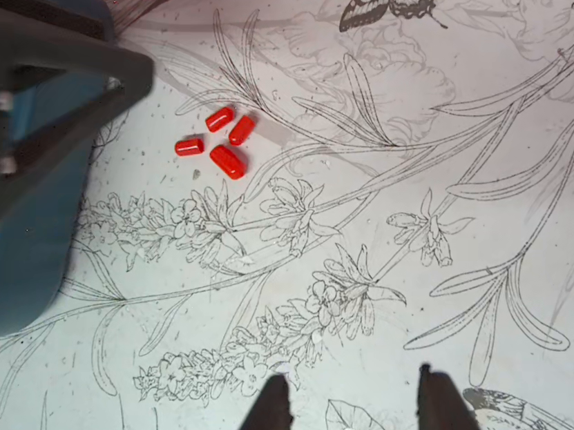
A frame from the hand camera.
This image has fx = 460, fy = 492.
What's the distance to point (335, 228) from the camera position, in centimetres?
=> 27.4 cm
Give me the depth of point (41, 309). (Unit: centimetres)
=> 33.1 cm
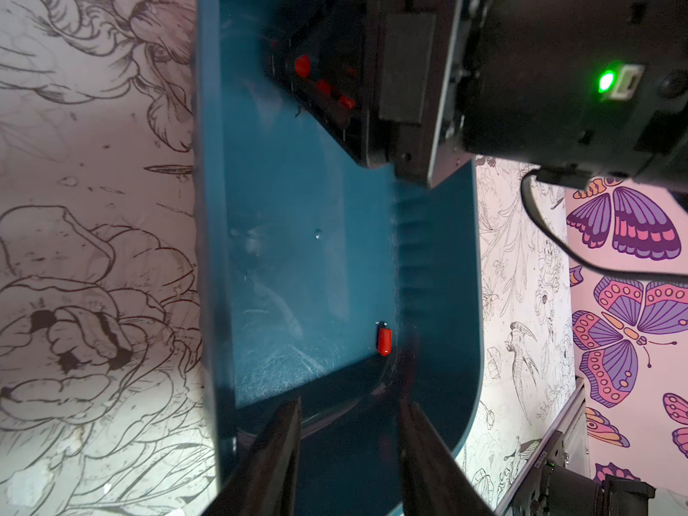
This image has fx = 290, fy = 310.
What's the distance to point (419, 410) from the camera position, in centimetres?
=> 8.8 cm
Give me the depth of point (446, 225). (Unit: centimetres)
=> 19.7 cm
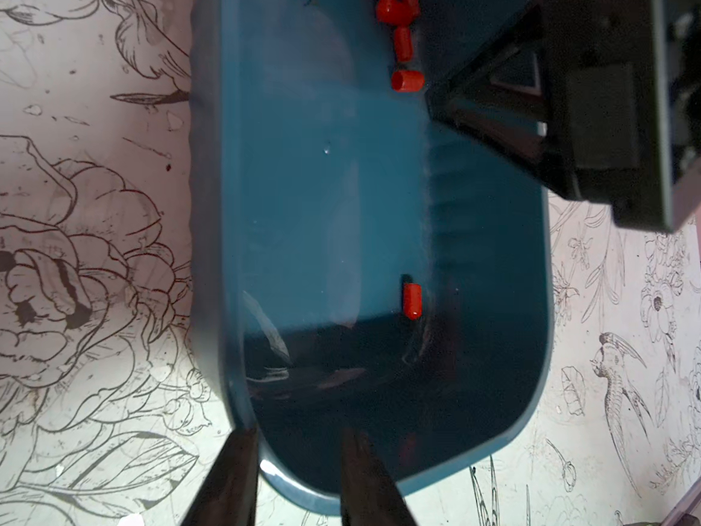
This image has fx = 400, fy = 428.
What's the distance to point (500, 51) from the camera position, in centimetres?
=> 14.2 cm
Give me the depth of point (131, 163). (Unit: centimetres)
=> 14.1 cm
